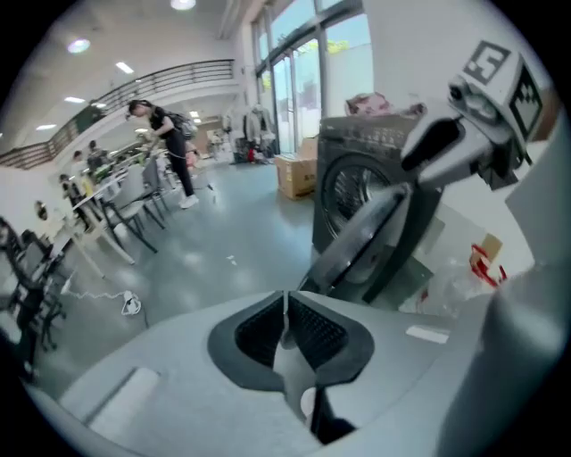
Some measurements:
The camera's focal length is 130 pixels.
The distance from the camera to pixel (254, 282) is 3 feet.
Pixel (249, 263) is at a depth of 3 feet.
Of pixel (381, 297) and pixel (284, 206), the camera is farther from pixel (284, 206).
